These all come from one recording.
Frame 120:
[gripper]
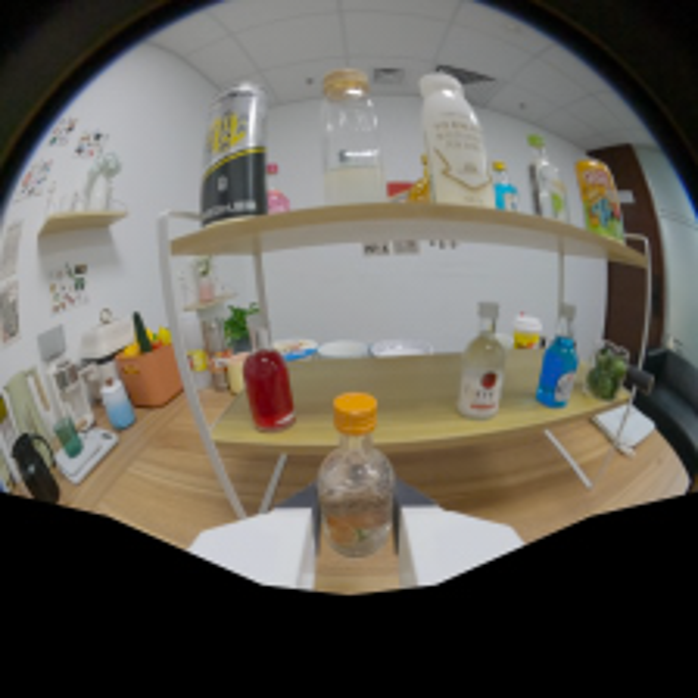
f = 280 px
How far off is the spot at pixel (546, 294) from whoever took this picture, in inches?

74.0

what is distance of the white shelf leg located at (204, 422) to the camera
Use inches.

8.0

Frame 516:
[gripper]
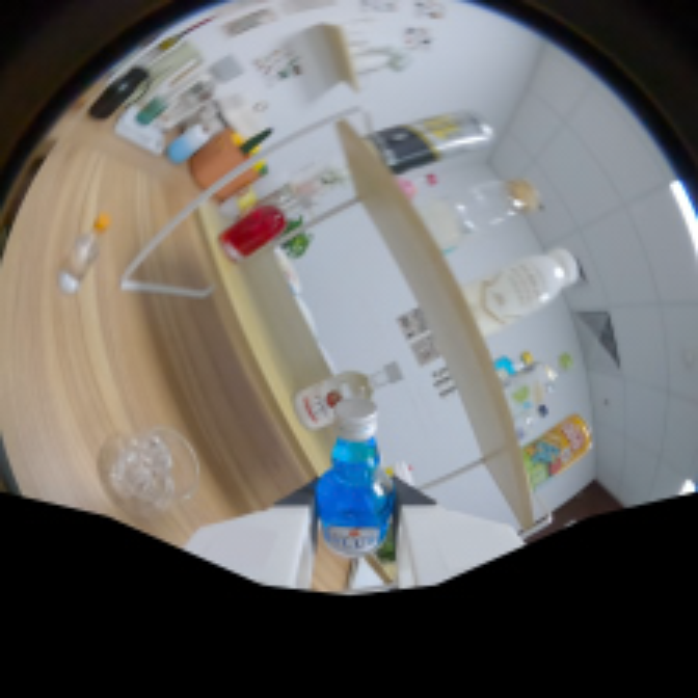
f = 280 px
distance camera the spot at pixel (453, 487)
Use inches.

80.5

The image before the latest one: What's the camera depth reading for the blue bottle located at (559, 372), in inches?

7.7

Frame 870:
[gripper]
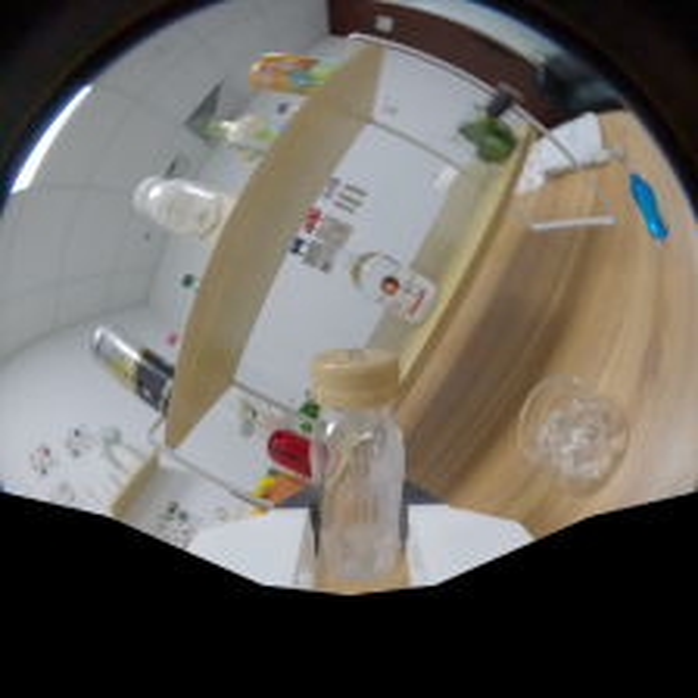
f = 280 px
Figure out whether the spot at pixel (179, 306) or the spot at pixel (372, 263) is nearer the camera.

spot at pixel (372, 263)

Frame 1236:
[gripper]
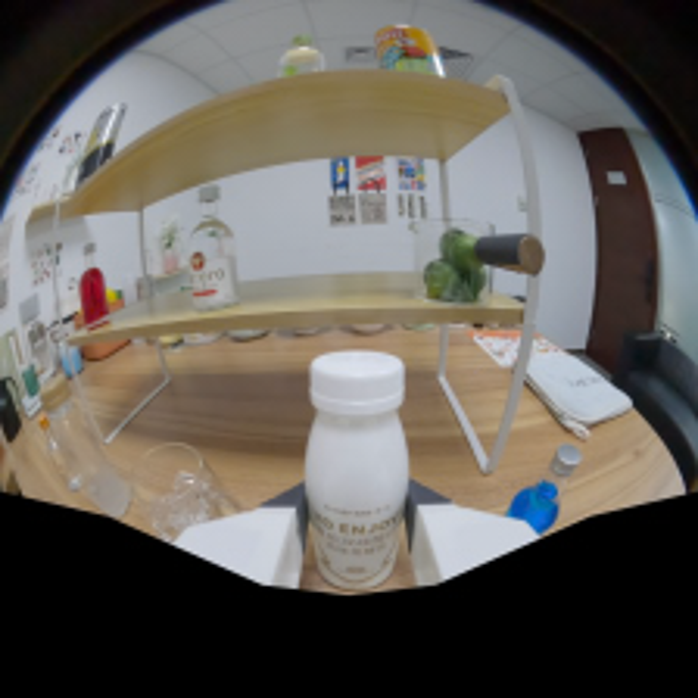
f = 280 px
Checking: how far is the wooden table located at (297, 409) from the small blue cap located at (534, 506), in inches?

11.4

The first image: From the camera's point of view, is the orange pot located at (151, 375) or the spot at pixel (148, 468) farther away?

orange pot located at (151, 375)

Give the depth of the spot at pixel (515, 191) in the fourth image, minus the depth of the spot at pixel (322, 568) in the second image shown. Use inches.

48.9

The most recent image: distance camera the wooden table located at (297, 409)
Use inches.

13.5

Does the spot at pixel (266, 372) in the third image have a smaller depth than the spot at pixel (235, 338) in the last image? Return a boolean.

False

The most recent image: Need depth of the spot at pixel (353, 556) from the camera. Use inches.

4.0

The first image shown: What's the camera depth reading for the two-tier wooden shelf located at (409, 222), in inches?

6.5

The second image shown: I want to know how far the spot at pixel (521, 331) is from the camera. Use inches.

73.7

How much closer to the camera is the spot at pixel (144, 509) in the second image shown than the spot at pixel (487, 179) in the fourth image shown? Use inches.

57.1

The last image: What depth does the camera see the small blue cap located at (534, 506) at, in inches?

4.6

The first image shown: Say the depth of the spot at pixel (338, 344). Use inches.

26.4

